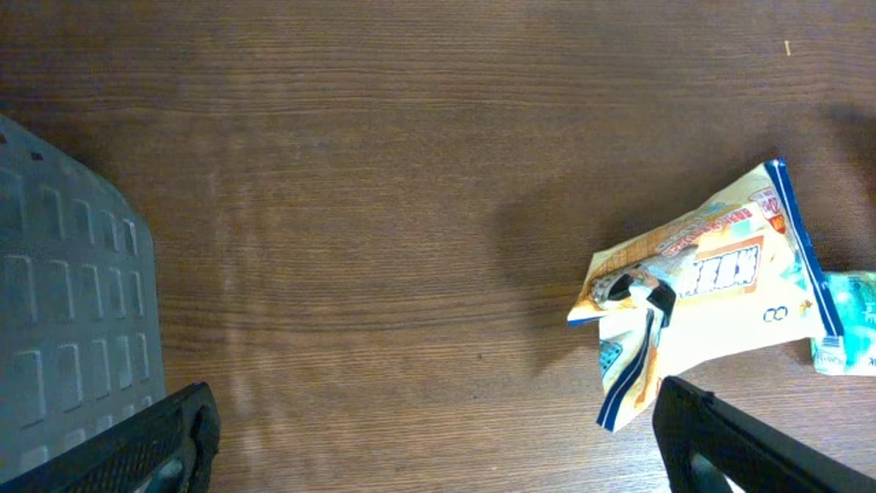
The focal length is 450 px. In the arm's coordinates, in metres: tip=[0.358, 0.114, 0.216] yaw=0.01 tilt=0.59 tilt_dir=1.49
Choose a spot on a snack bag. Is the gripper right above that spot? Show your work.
Snack bag: pixel (706, 289)
Going straight down, the gripper lands at: (417, 336)
Gap right in the image ≈ 0.193 m
Gap up in the image ≈ 0.034 m
Image right, in the arm's axes = (cos(yaw), sin(yaw)) = (cos(0.01), sin(0.01)) = (1.000, 0.010)
Image up, in the arm's axes = (-sin(yaw), cos(yaw)) = (-0.010, 1.000)
Move = gap right × image right + gap up × image up = 0.193 × (1.000, 0.010) + 0.034 × (-0.010, 1.000) = (0.193, 0.036) m
Target = tip + move = (0.358, 0.114) + (0.193, 0.036) = (0.551, 0.150) m
Length of the move = √(0.193² + 0.036²) = 0.196 m
Lined up (within 0.02 m)? 0.196 ≥ 0.02, so no
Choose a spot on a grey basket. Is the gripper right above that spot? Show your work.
Grey basket: pixel (80, 341)
Going straight down, the gripper lands at: (417, 336)
Gap right in the image ≈ -0.166 m
Gap up in the image ≈ 0.003 m
Image right, in the arm's axes = (cos(yaw), sin(yaw)) = (cos(0.01), sin(0.01)) = (1.000, 0.010)
Image up, in the arm's axes = (-sin(yaw), cos(yaw)) = (-0.010, 1.000)
Move = gap right × image right + gap up × image up = -0.166 × (1.000, 0.010) + 0.003 × (-0.010, 1.000) = (-0.166, 0.001) m
Target = tip + move = (0.358, 0.114) + (-0.166, 0.001) = (0.192, 0.115) m
Length of the move = √((-0.166)² + 0.001²) = 0.166 m
Lined up (within 0.02 m)? 0.166 ≥ 0.02, so no
